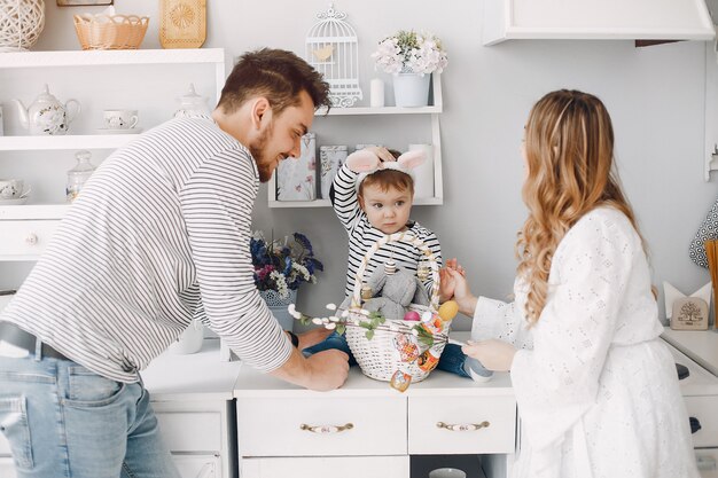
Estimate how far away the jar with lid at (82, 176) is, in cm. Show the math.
Opposite edges: (89, 152), (67, 201)
Real span ≈ 15.0 cm
Span in the image = sqrt((89 - 67)^2 + (201 - 152)^2) = 54 px
Focal length ≈ 850 px
Distance from the camera = focal length * real span / span in the image = 850 * 15.0 / 54 = 236.1 cm
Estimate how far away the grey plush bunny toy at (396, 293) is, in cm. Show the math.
Opposite edges: (364, 300), (430, 300)
Real span ≈ 17.0 cm
Span in the image = 430 - 364 = 66 px
Distance from the camera = focal length * real span / span in the image = 850 * 17.0 / 66 = 218.9 cm
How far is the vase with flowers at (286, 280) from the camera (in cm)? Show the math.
Opposite edges: (250, 241), (294, 320)
Real span ≈ 25.3 cm
Span in the image = sqrt((294 - 250)^2 + (320 - 241)^2) = 90 px
Distance from the camera = focal length * real span / span in the image = 850 * 25.3 / 90 = 238.9 cm
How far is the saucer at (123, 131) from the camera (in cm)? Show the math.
Opposite edges: (97, 130), (142, 130)
Real span ≈ 12.3 cm
Span in the image = 142 - 97 = 45 px
Distance from the camera = focal length * real span / span in the image = 850 * 12.3 / 45 = 232.3 cm
